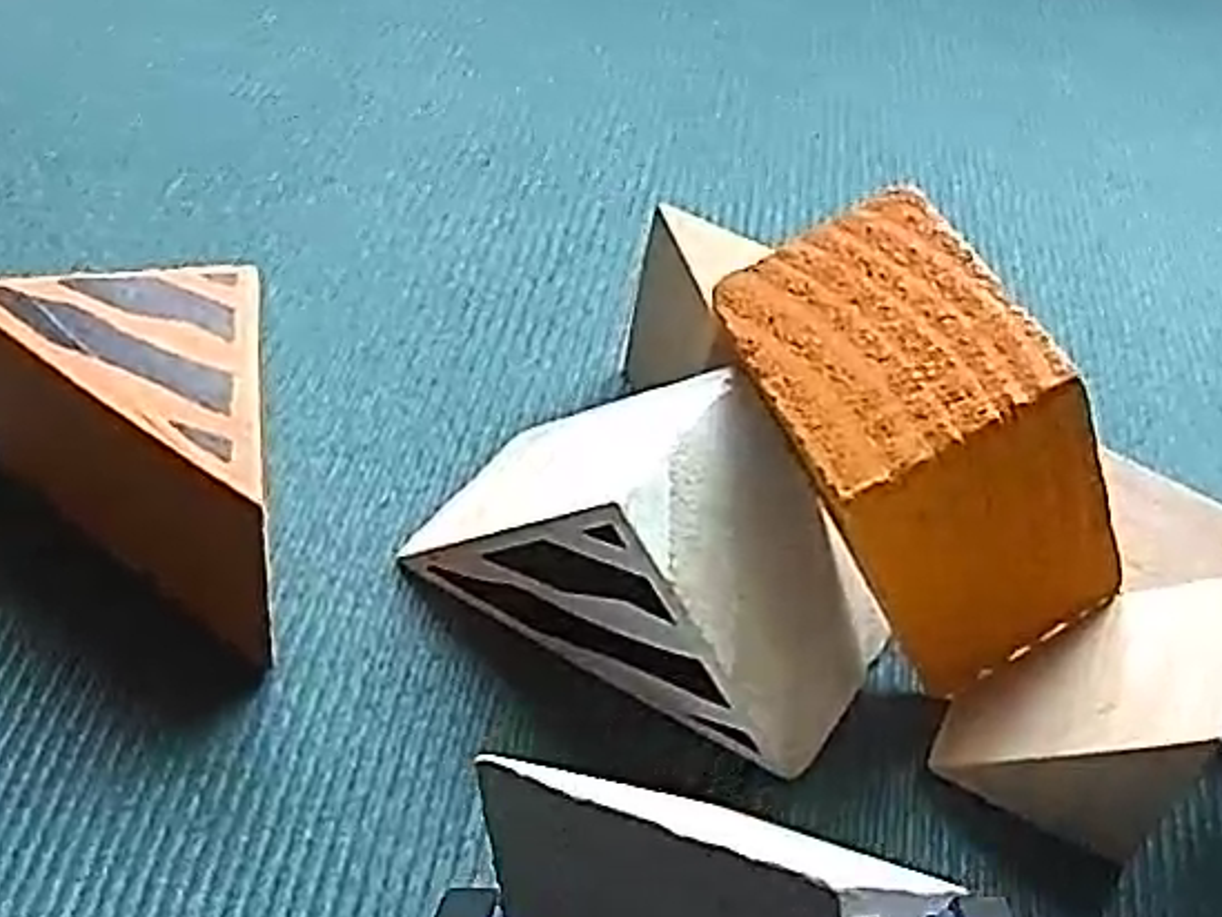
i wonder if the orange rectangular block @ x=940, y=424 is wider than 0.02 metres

yes

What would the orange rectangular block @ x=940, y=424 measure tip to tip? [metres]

0.058

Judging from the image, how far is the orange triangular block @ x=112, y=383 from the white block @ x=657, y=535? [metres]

0.064

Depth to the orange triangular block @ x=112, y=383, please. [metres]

0.143

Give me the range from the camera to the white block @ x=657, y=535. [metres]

0.150

